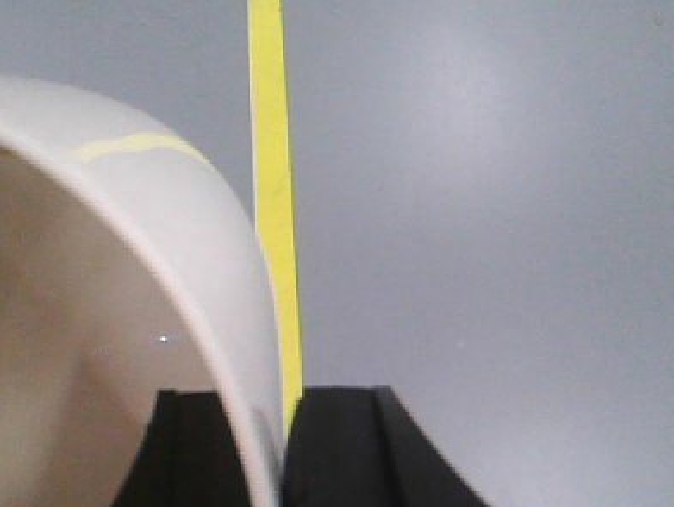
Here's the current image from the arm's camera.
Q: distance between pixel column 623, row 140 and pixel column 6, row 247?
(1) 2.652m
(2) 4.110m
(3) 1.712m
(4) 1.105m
4
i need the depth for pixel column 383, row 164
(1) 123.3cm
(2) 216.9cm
1
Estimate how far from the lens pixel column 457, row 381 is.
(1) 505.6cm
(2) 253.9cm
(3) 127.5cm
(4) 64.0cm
3
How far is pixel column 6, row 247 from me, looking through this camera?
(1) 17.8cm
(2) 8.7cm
1
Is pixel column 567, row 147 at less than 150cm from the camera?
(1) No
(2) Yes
2
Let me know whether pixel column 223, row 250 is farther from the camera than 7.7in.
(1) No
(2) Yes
1
